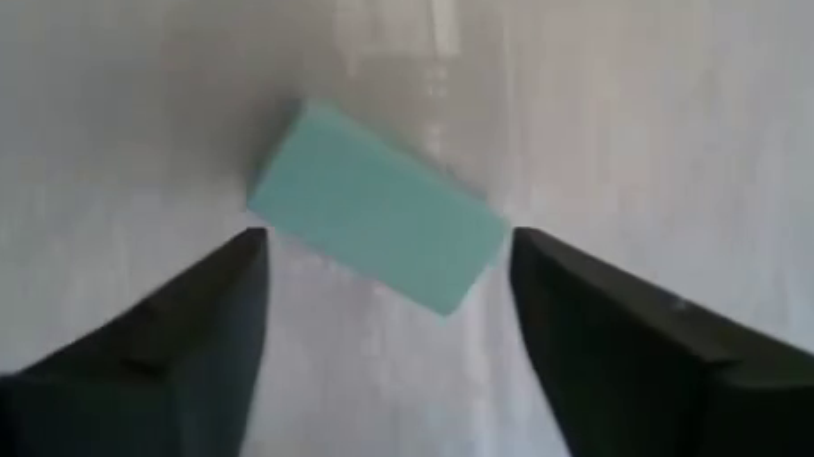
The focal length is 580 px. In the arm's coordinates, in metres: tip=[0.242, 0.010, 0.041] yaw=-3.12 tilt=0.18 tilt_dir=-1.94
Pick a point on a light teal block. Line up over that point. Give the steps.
Light teal block: at (329, 181)
Spot straight below the gripper: (355, 192)
Offset right in the picture ≈ -0.008 m
Offset up in the picture ≈ 0.006 m
Picture right, in the arm's axes = (cos(yaw), sin(yaw)) = (cos(-3.12), sin(-3.12)) = (-1.000, -0.022)
Picture up, in the arm's axes = (-sin(yaw), cos(yaw)) = (0.022, -1.000)
Move = offset right × picture right + offset up × picture up = -0.008 × (-1.000, -0.022) + 0.006 × (0.022, -1.000) = (0.008, -0.006) m
Goal = tip + move = (0.242, 0.010) + (0.008, -0.006) = (0.250, 0.004) m
Length of the move = √(0.008² + (-0.006)²) = 0.010 m
Lined up before moving (within 0.02 m)? 0.010 < 0.02, so yes
